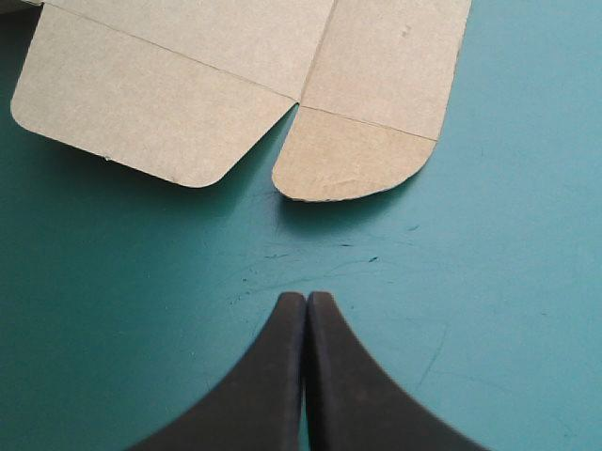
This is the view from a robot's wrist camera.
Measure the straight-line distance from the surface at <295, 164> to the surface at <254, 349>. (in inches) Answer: Approximately 8.2 inches.
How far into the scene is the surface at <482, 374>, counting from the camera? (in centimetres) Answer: About 25.9 centimetres.
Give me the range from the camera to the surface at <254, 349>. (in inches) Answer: It's roughly 3.5 inches from the lens.
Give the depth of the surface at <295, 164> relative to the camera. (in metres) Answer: Maybe 0.291 metres.
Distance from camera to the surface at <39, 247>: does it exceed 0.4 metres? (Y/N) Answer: N
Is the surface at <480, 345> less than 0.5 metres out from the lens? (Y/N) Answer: Y
